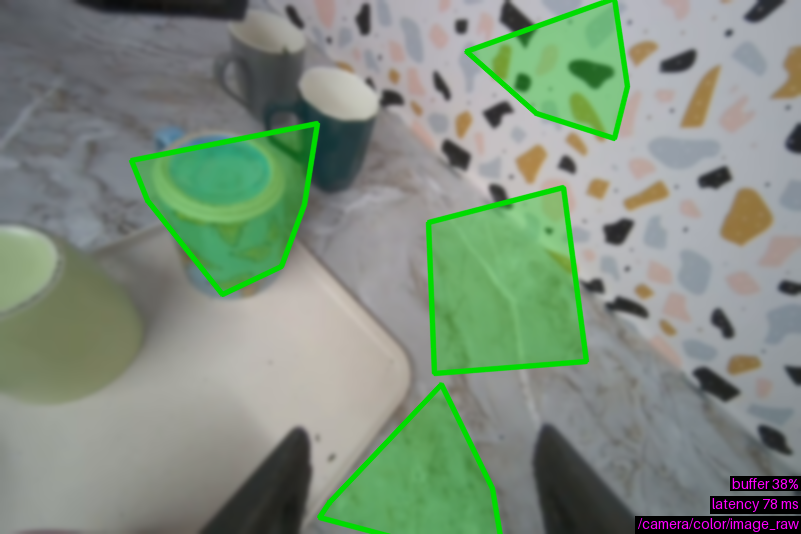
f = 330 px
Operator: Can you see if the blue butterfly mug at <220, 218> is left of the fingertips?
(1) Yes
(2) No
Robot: 1
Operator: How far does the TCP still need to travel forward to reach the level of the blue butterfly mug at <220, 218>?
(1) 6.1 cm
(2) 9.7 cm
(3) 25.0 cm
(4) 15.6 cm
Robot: 4
